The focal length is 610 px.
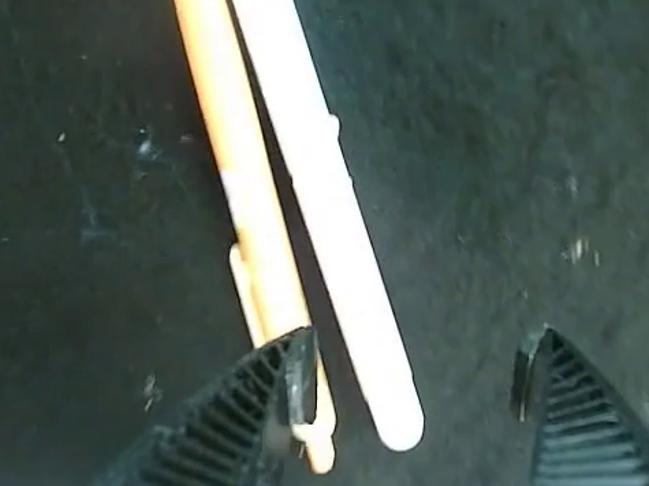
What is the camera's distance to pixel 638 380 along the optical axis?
0.163 m

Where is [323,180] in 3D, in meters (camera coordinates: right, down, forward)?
(0.000, -0.014, 0.144)

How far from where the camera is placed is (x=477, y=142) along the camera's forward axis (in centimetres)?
15.2

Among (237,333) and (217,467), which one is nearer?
(217,467)

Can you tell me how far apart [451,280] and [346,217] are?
35mm

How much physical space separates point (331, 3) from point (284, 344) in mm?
81

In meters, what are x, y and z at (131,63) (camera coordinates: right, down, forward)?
(-0.045, -0.042, 0.148)

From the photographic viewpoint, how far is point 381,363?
149 millimetres

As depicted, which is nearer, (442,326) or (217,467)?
(217,467)

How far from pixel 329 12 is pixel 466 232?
63 mm

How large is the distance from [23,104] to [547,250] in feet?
0.435

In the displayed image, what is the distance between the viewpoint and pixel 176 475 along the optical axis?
0.090 m

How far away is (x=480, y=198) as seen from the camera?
0.508ft

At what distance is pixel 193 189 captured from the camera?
0.154m

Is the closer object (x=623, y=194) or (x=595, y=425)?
(x=595, y=425)

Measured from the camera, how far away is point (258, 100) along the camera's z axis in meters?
0.147

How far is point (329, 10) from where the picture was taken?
0.147 metres
